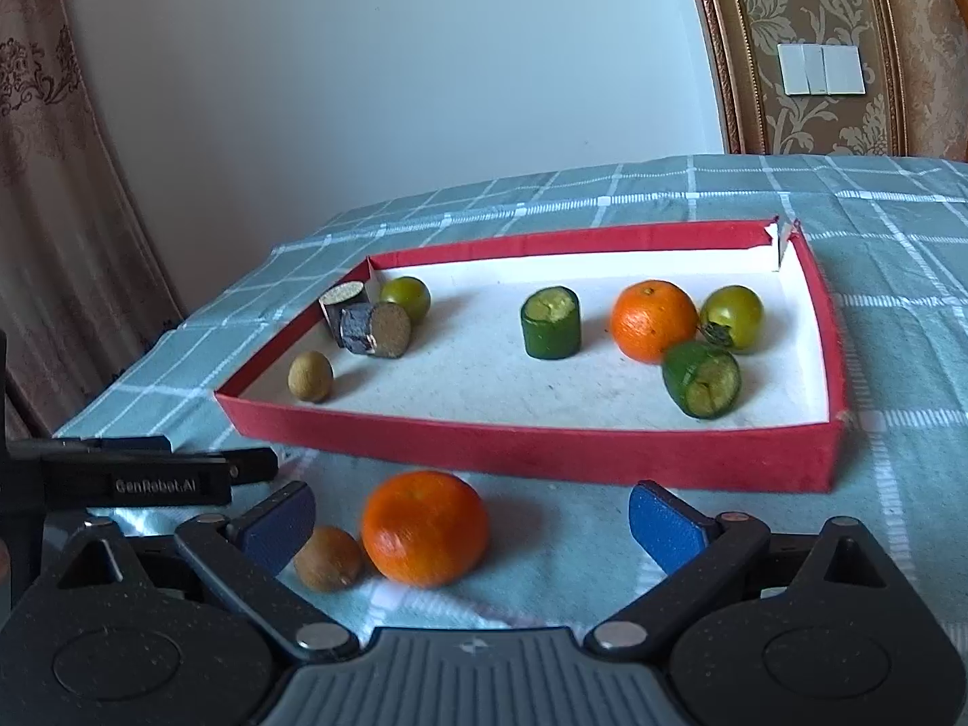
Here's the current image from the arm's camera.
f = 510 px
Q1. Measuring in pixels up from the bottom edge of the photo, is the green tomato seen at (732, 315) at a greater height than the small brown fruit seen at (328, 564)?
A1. Yes

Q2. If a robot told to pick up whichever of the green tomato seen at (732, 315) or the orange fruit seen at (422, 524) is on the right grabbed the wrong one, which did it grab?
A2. The orange fruit

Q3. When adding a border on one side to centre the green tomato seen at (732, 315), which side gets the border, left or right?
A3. Right

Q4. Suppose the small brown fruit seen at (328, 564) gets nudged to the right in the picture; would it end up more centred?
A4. Yes

